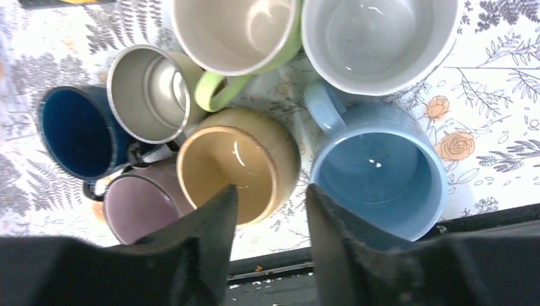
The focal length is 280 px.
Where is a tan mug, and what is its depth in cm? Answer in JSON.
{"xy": [239, 151], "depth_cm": 29.0}
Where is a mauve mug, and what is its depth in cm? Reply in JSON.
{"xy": [145, 202], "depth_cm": 30.5}
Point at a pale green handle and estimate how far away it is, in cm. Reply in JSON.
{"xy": [211, 102], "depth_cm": 21.9}
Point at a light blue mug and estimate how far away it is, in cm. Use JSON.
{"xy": [377, 169], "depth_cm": 26.6}
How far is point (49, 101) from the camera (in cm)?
25.2
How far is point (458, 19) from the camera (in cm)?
14.4
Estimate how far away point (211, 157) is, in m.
0.268
